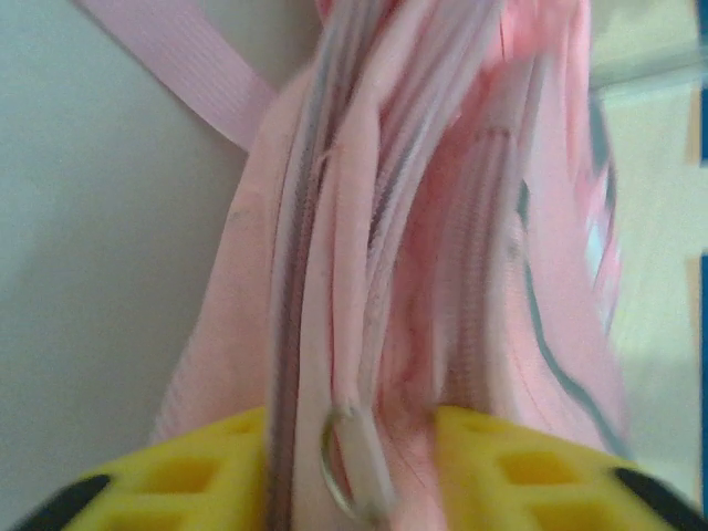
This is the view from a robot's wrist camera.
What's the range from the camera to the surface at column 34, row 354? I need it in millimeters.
It's about 119 mm away.

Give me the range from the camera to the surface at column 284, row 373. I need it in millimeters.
Depth: 75 mm.

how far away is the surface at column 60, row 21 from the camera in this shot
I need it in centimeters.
The camera is 12.3 cm from the surface at column 60, row 21.

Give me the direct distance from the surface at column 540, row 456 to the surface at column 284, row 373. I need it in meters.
0.044 m or so.

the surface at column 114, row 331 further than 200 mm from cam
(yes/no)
No.

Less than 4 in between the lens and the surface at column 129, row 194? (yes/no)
No.

